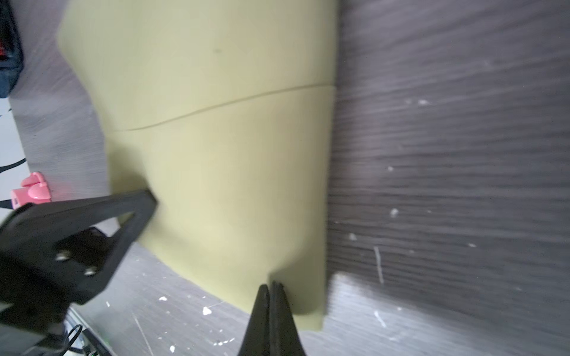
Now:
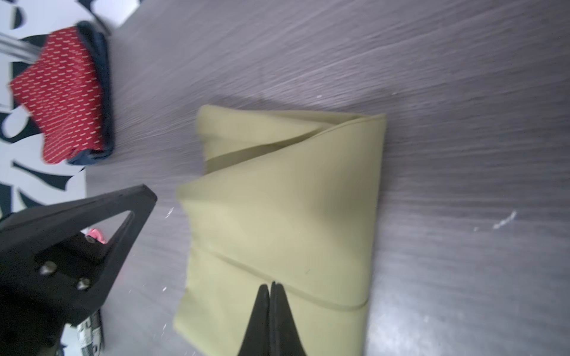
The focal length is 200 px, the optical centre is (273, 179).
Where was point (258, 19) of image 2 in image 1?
out of view
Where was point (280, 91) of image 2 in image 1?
out of view
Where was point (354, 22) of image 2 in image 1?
out of view
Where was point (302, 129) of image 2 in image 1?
out of view
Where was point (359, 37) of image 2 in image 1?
out of view
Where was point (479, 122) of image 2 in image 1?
out of view
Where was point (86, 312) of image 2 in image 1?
moved
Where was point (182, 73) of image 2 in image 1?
out of view
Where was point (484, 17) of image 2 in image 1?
out of view
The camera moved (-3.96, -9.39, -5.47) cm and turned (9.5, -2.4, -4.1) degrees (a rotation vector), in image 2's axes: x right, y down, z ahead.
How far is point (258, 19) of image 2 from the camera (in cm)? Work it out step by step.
In image 1: out of view, so can't triangulate
Estimated depth ≈ 19.9 cm
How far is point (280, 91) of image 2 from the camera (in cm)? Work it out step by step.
In image 1: out of view, so can't triangulate
Estimated depth ≈ 18.5 cm
